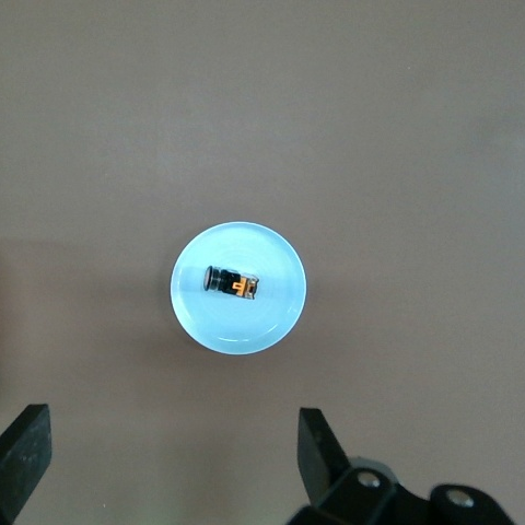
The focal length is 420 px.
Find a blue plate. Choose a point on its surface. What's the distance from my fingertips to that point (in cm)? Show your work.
Where the fingertips would meet: at (178, 418), depth ~ 16.4 cm
Blue plate: at (233, 325), depth ~ 59.3 cm
Ahead = object depth - fingertip depth = 59.3 - 16.4 = 42.9 cm
Right of the fingertips ~ 4.9 cm
Down from the fingertips ~ 2.6 cm
Total distance = sqrt(ahead**2 + right**2 + down**2) = sqrt(42.9**2 + 4.9**2 + 2.6**2) = 43.3 cm
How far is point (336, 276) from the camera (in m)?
0.601
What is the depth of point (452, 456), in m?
0.635
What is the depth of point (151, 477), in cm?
63.0
